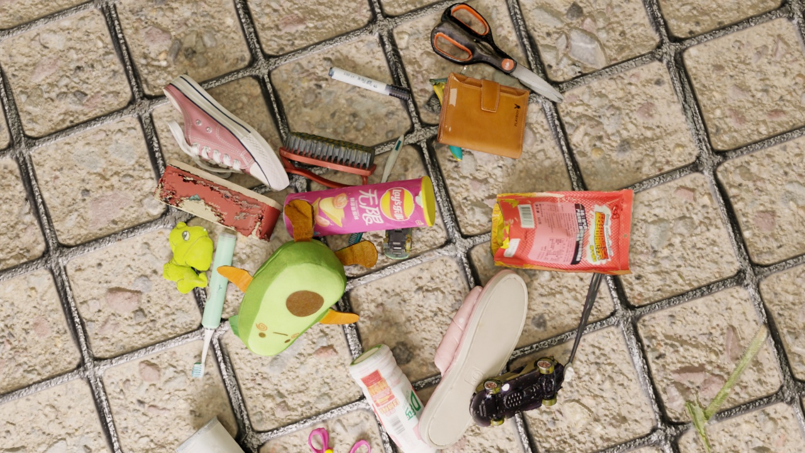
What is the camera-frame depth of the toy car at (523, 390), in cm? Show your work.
Opposite edges: (469, 410), (564, 374)
True span across the line of sight ≈ 14.6 cm
Span in the image = √((564 − 469)² + (410 − 374)²) = 102 px
Focal length ≈ 580 px
Distance from the camera = focal length × true span ÷ span in the image = 580 × 14.6 ÷ 102 = 83.0 cm
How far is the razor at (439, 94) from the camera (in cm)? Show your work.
Opposite edges: (437, 78), (460, 160)
True span across the line of sight ≈ 12.8 cm
Span in the image = √((460 − 437)² + (160 − 78)²) = 85 px
Distance from the camera = focal length × true span ÷ span in the image = 580 × 12.8 ÷ 85 = 87.3 cm
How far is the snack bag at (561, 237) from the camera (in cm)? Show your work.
Opposite edges: (492, 227), (630, 232)
True span across the line of sight ≈ 20.4 cm
Span in the image = √((630 − 492)² + (232 − 227)²) = 138 px
Distance from the camera = focal length × true span ÷ span in the image = 580 × 20.4 ÷ 138 = 85.7 cm
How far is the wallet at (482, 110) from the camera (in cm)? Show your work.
Opposite edges: (441, 106), (525, 124)
True span across the line of sight ≈ 12.9 cm
Span in the image = √((525 − 441)² + (124 − 106)²) = 86 px
Distance from the camera = focal length × true span ÷ span in the image = 580 × 12.9 ÷ 86 = 87.0 cm
